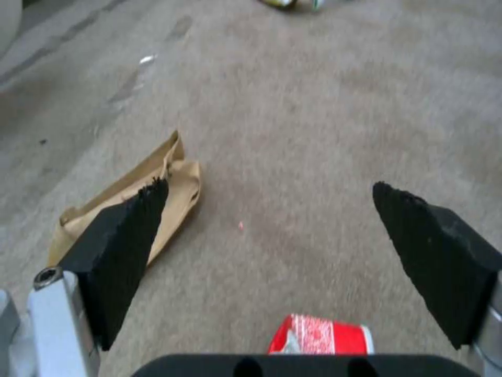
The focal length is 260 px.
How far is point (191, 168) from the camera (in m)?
0.302
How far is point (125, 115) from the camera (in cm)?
45.3
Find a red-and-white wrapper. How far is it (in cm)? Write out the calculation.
Position in the image: (302, 334)
Endpoints: (276, 333), (371, 335)
Span in pixels = sqrt((371 - 276)^2 + (335 - 333)^2) = 95 px
Actual span ≈ 8.3 cm
Depth = focal length * actual span / span in pixels = 260 * 8.3 / 95 = 22.7 cm
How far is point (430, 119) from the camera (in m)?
0.373
